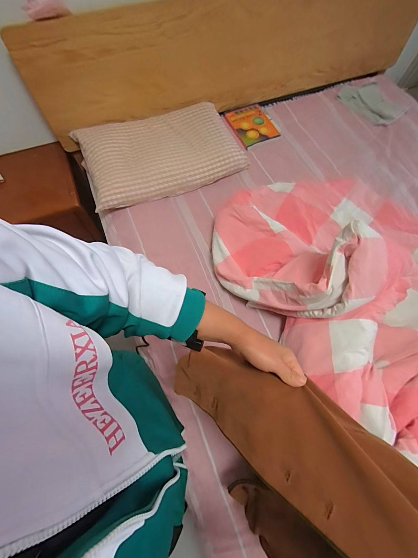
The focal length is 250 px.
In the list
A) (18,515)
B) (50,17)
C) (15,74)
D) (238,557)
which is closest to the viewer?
(18,515)

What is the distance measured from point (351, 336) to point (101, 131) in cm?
124.8

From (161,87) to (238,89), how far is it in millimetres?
383

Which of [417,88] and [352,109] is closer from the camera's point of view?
[352,109]

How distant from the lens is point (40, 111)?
1.090 metres

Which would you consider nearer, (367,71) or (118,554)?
(118,554)

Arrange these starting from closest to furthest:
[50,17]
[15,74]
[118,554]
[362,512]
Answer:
[118,554]
[362,512]
[50,17]
[15,74]

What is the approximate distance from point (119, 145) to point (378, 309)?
1.165 m

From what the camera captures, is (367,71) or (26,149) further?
(367,71)

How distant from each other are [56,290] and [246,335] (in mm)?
265

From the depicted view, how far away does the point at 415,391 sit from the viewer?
0.699 metres

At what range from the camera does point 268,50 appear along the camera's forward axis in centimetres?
115.7

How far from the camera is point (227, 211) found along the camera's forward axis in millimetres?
930

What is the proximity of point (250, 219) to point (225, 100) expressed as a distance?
762mm

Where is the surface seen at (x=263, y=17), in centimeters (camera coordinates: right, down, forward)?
(22.8, -109.0, 104.1)

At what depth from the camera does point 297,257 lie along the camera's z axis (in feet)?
2.674

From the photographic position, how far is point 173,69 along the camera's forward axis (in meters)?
1.090

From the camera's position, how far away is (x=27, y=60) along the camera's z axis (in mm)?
897

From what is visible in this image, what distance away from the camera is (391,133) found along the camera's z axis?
4.197 feet

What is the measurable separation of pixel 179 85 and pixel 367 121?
3.184 ft

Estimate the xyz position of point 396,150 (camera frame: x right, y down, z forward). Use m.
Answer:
(0.946, -0.645, 1.259)

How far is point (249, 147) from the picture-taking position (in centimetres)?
120.3

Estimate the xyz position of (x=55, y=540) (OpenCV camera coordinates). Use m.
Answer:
(-0.089, 0.153, 0.146)
